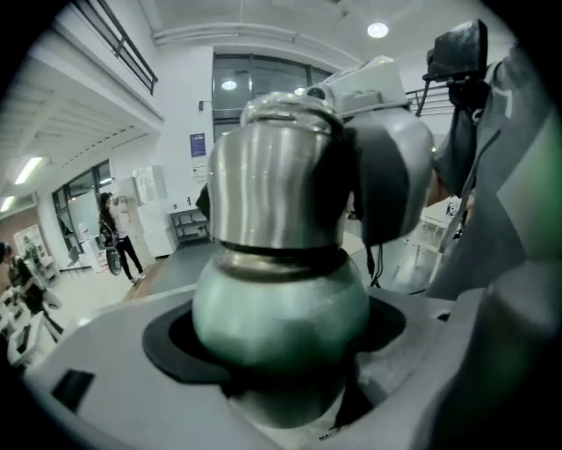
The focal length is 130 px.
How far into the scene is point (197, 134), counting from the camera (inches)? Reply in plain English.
The estimated depth of point (197, 134) from the camera is 82.5 inches.
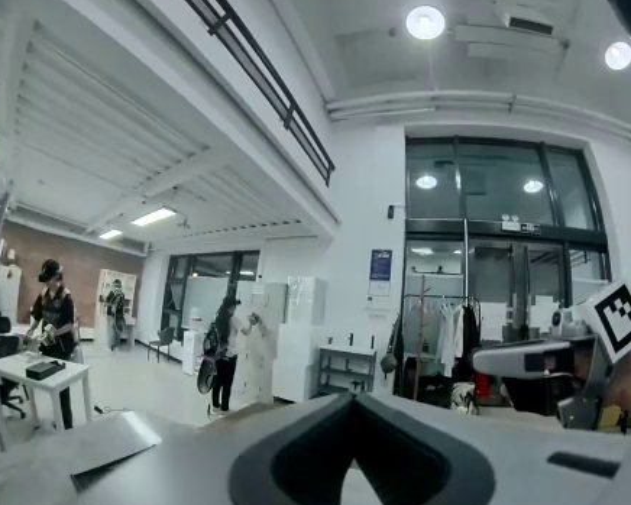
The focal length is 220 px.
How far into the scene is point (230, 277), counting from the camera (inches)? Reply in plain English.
The estimated depth of point (230, 277) from the camera is 181.3 inches.
